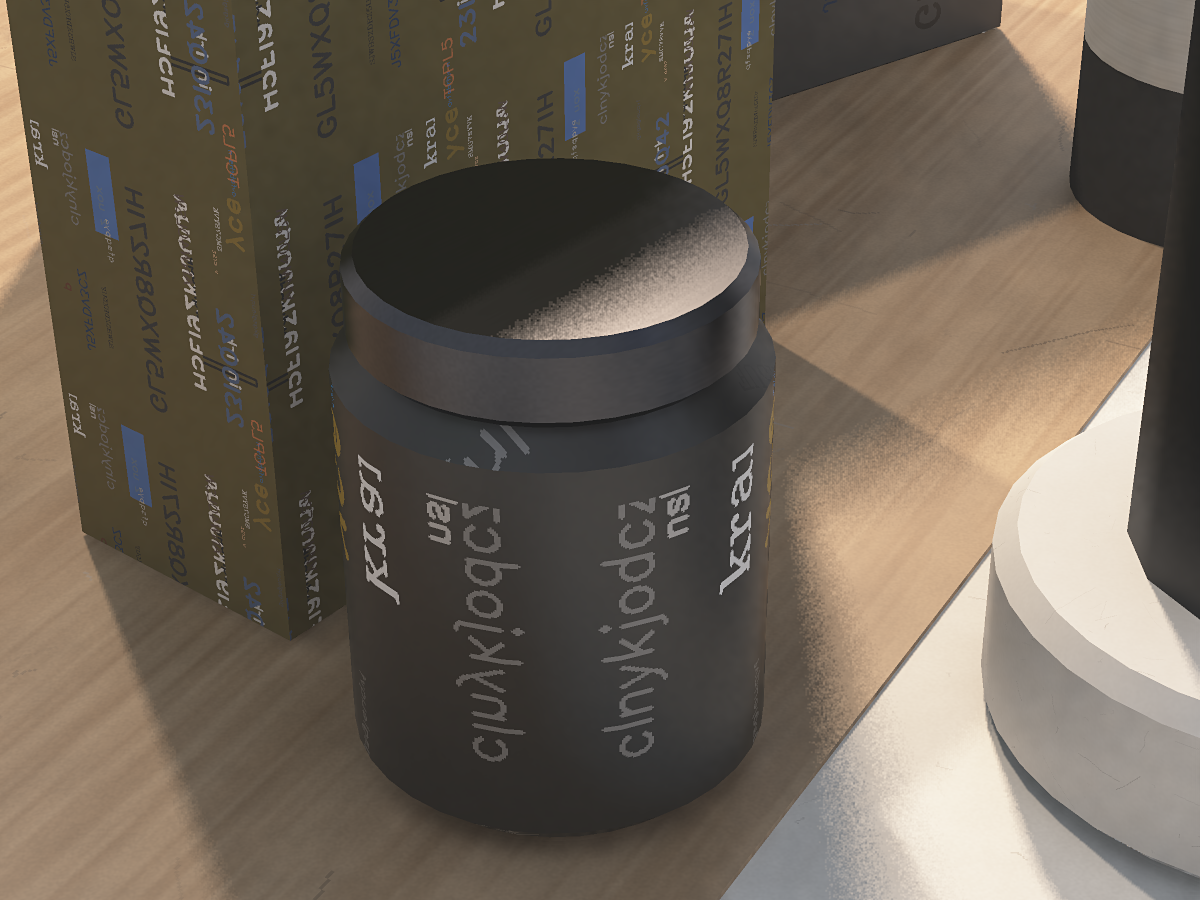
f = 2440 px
Prompt: From where this photo was taken, how far away is the jar near (554, 491) in meters? Tell me briefly.
Response: Maybe 0.365 meters.

Prompt: From where this photo was taken, how far away is point (614, 41) in meters? Tell me briefly.
Response: Maybe 0.472 meters.

Prompt: From where this photo was taken, how far away is point (233, 137) in meters? Tell me briefly.
Response: Maybe 0.402 meters.

Prompt: From where this photo was taken, how far away is point (322, 166) in meters? Tell me briefly.
Response: Maybe 0.418 meters.

Prompt: From where this photo was taken, how far away is point (792, 245) in meters? Tell me briefly.
Response: Maybe 0.591 meters.

Prompt: From where this photo was taken, how far away is point (691, 575) in meters? Tell me briefly.
Response: Maybe 0.382 meters.

Prompt: Work out how far point (512, 179) is from the camera's viewpoint. Measure in meters. Tell me briefly.
Response: Roughly 0.403 meters.

